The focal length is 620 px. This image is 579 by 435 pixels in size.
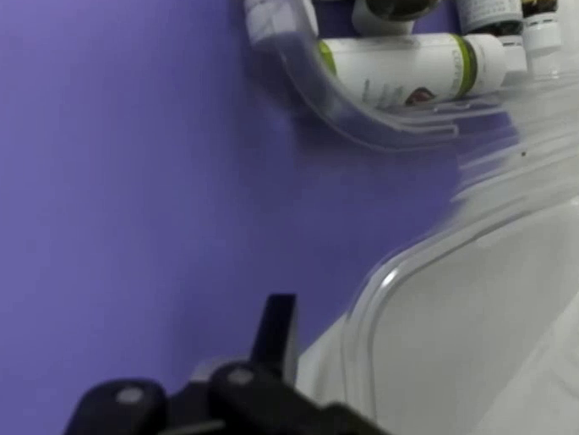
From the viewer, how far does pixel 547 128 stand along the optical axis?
0.883ft

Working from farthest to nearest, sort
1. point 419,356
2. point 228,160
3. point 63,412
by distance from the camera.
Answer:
point 419,356, point 228,160, point 63,412

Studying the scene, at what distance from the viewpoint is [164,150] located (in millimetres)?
192

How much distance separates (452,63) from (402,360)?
108 millimetres

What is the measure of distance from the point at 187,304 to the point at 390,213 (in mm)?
83

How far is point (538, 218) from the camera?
0.26 meters

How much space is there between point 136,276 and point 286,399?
0.296 ft

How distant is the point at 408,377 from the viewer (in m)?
0.23

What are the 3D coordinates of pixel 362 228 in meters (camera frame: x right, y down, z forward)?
(0.026, 0.004, 0.223)

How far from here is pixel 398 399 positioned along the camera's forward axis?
0.22m

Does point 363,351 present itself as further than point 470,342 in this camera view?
No

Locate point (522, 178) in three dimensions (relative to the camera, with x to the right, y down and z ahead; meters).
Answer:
(0.100, -0.017, 0.260)

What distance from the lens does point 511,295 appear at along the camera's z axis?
10.01 inches

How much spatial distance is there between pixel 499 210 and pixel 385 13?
0.10 meters

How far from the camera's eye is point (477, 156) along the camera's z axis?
0.25m

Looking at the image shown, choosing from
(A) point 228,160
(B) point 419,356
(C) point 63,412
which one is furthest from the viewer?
(B) point 419,356

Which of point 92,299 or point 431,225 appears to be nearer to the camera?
point 92,299

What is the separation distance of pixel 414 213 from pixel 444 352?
0.06 m

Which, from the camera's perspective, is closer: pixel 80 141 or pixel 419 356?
pixel 80 141

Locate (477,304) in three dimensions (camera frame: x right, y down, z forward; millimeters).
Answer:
(77, 35, 244)

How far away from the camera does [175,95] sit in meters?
0.20

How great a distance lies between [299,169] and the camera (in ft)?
0.70

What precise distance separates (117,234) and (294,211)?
58 millimetres
